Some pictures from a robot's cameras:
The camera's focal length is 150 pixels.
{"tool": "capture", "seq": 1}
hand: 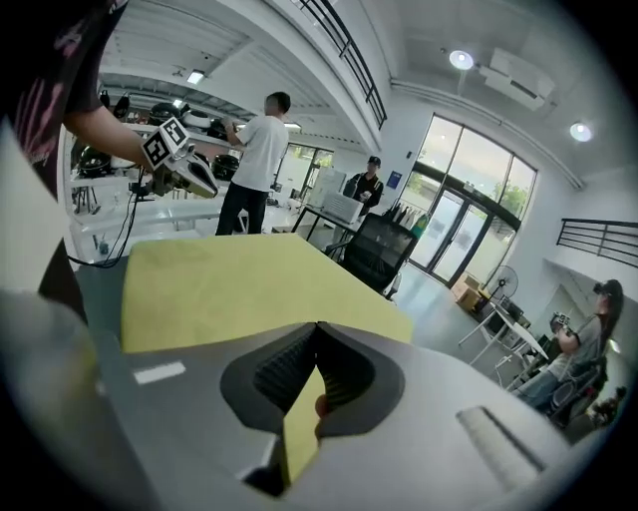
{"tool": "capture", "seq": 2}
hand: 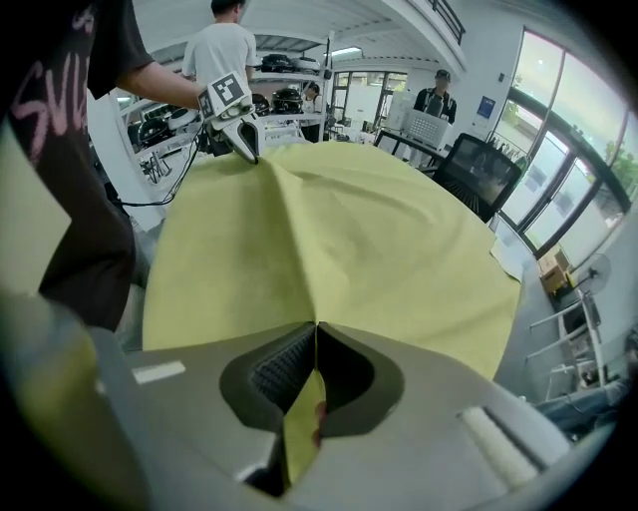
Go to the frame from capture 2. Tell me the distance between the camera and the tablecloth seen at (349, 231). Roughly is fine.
0.2 m
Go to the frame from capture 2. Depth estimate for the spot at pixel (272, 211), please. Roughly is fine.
0.2 m
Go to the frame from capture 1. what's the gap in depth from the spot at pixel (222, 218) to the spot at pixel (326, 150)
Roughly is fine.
3.3 m
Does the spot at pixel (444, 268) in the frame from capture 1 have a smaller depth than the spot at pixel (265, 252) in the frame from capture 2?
No
